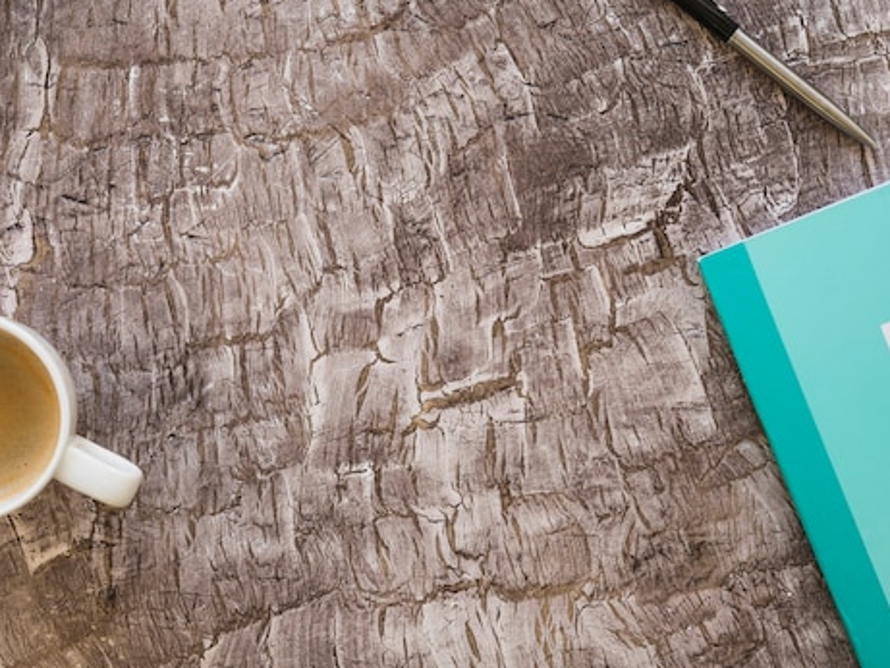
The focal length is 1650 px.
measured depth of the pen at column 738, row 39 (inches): 27.2
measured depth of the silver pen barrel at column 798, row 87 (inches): 27.2
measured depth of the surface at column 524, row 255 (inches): 27.4
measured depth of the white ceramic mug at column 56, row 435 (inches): 26.1
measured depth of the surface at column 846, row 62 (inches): 27.4
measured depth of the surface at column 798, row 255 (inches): 26.7
